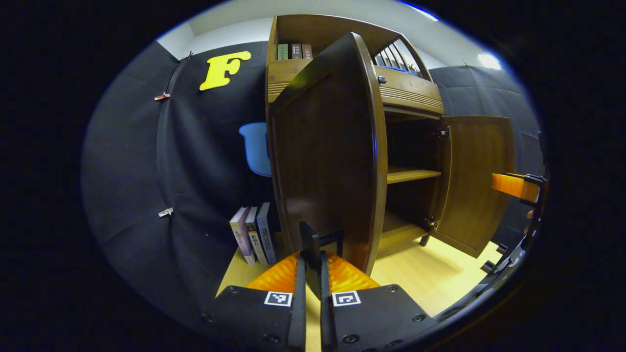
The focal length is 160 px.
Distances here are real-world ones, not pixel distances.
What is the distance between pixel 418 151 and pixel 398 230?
395mm

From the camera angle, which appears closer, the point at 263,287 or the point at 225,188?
the point at 263,287

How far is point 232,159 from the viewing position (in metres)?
0.681

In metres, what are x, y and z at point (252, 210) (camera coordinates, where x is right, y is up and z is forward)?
(-0.229, -0.140, 0.573)

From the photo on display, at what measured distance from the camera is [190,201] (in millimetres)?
664

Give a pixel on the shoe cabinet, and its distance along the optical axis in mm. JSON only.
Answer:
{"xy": [406, 93], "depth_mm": 317}

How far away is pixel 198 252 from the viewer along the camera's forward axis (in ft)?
2.280

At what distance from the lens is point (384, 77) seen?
288 millimetres

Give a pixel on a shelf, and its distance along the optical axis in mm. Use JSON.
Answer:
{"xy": [411, 173], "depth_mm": 441}

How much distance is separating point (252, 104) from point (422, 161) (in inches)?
32.04

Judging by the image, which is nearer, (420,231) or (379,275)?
(379,275)

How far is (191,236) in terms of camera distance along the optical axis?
2.229ft

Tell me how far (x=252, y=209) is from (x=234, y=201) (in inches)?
8.50

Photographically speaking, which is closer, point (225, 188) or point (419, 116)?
point (419, 116)

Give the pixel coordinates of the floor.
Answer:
(430, 278)

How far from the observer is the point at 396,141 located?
0.670 m

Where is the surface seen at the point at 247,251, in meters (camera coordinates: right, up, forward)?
(-0.248, -0.316, 0.515)

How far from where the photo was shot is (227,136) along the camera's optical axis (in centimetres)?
65.0

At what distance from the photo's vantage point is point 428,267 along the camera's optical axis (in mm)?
397

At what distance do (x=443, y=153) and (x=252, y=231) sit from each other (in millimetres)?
735
